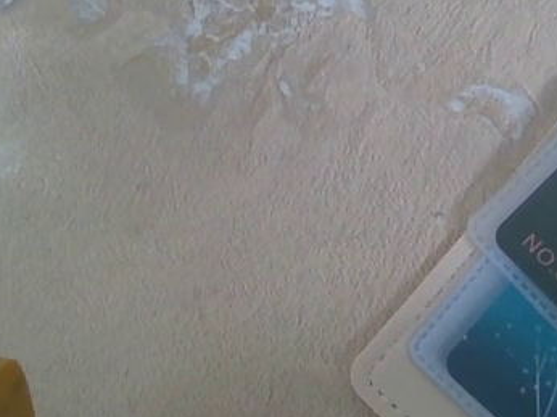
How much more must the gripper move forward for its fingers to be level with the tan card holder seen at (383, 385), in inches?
0.5 in

